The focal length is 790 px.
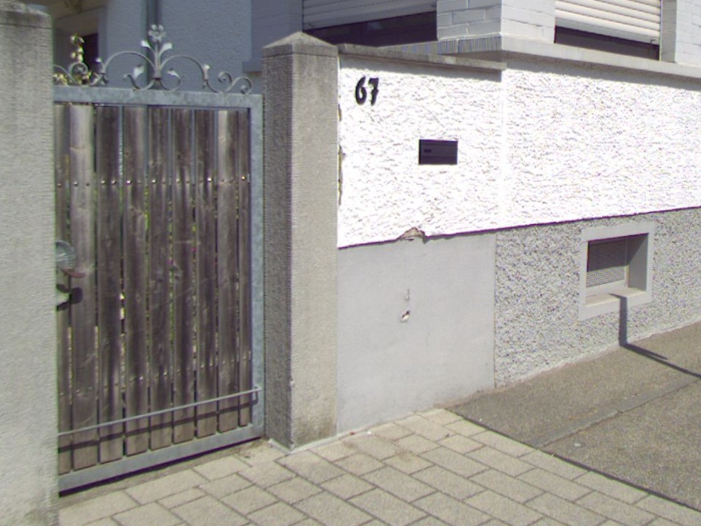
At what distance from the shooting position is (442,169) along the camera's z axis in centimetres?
413

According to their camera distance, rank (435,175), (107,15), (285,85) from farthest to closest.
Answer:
(107,15) → (435,175) → (285,85)

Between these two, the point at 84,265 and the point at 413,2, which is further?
the point at 413,2

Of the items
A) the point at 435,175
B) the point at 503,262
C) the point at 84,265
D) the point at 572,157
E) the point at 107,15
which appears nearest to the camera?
the point at 84,265

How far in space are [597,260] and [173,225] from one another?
128 inches

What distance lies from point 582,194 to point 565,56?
892 millimetres

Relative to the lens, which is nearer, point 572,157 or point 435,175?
point 435,175

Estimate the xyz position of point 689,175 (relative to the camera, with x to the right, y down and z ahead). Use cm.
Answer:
(262, -64, 587)

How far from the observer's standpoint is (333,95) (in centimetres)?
359

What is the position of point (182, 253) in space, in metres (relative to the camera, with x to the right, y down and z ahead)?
(-0.71, -0.05, 3.49)

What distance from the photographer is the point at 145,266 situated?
11.1ft

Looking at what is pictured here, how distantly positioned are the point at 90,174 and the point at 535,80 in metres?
2.61

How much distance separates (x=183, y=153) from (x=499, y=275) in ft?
6.55

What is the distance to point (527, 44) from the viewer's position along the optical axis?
4379mm

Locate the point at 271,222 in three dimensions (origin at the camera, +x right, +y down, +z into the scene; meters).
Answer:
(-0.36, -0.18, 3.70)

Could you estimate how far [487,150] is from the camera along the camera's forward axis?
4351 millimetres

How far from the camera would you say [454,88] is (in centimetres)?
413

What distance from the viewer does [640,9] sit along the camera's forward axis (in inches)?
216

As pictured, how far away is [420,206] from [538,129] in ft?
3.49

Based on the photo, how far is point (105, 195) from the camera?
10.5 ft

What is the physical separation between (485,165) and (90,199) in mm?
2105

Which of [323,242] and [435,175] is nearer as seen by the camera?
[323,242]

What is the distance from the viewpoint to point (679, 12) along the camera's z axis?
561 cm
